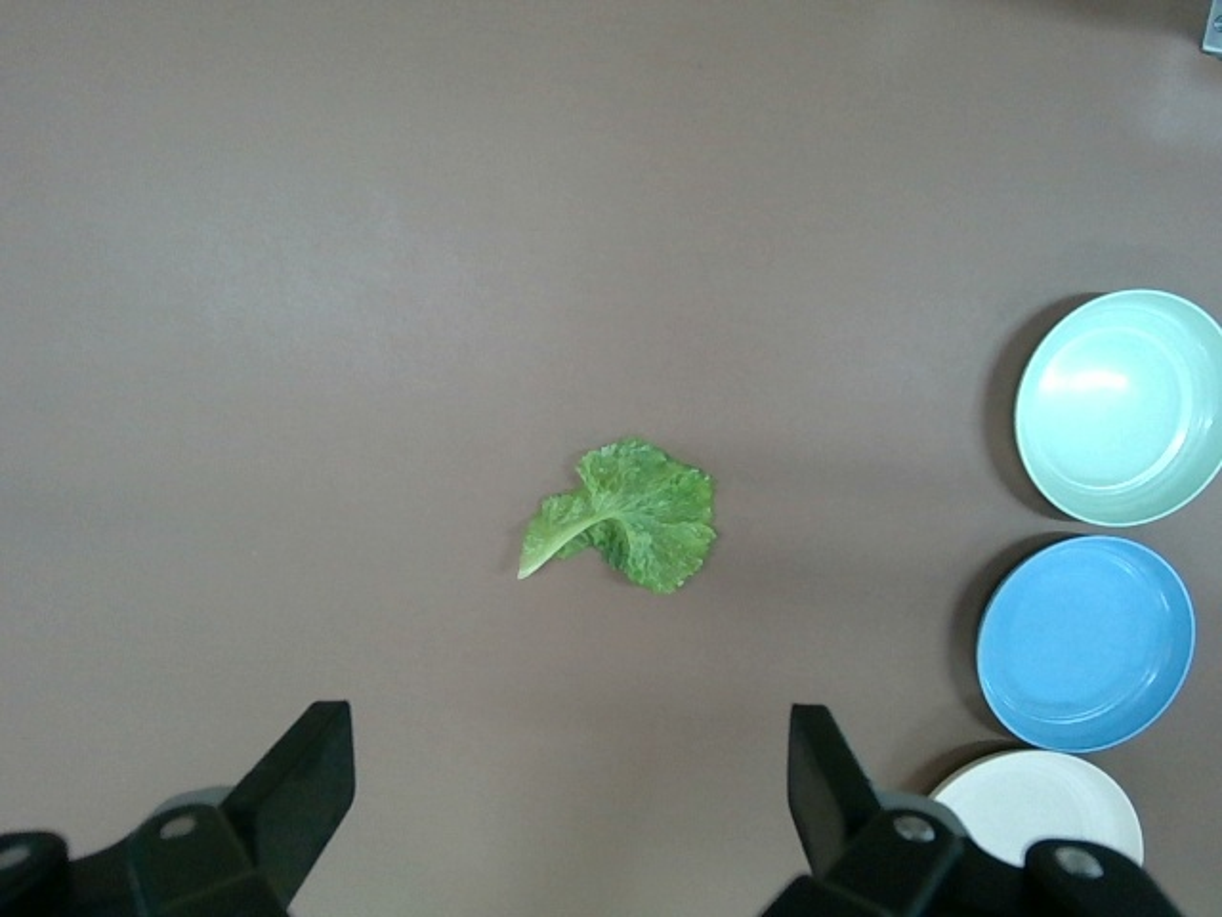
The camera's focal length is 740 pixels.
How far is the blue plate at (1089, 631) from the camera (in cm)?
68.5
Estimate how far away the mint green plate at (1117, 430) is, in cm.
63.1
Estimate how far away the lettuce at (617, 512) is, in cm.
61.5
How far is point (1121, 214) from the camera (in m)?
0.62
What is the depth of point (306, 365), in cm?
59.1
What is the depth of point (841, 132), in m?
0.60
